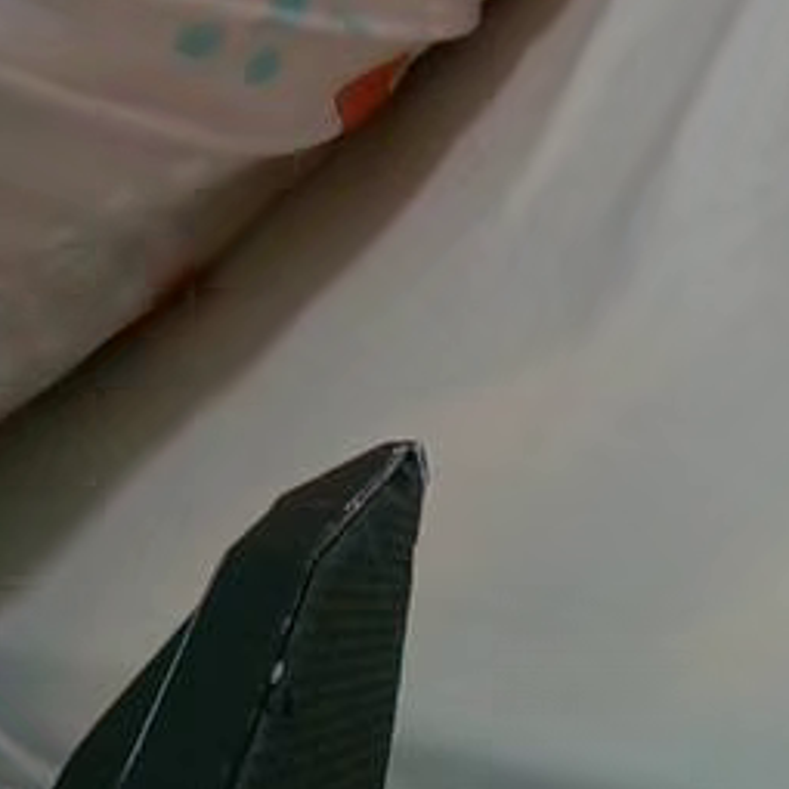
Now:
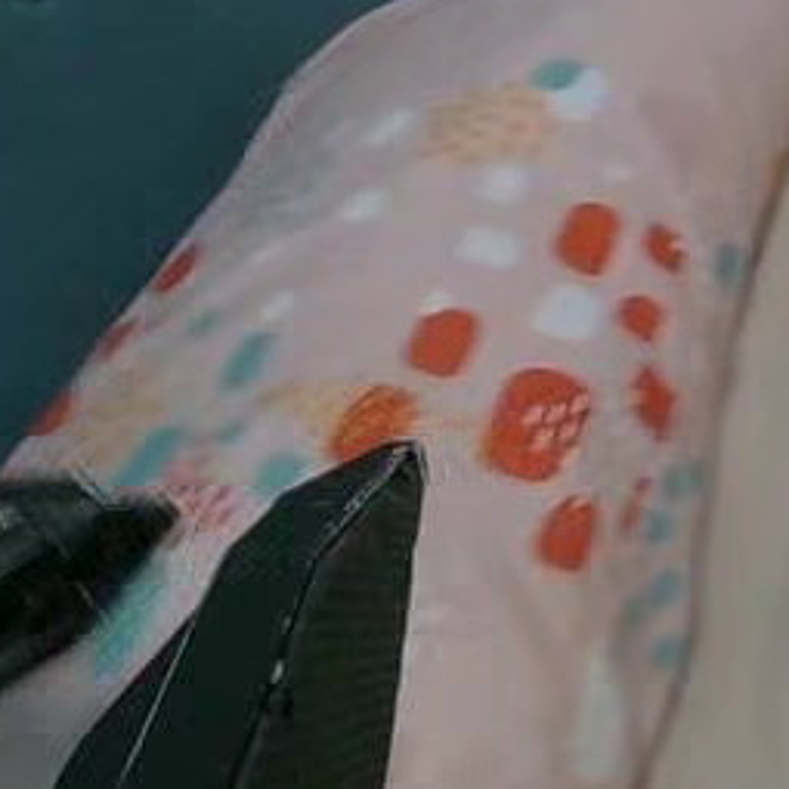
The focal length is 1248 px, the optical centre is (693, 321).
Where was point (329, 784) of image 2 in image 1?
on the gripper
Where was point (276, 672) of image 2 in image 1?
on the gripper
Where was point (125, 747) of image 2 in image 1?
on the gripper
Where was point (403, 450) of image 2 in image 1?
on the gripper
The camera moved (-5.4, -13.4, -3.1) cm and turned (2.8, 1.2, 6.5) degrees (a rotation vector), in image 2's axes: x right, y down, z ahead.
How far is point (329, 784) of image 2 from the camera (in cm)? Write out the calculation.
In image 1: it moves with the camera, so can't triangulate
Depth by eye ≈ 8.3 cm
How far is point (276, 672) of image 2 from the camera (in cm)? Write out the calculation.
In image 1: it moves with the camera, so can't triangulate
Depth by eye ≈ 7.6 cm
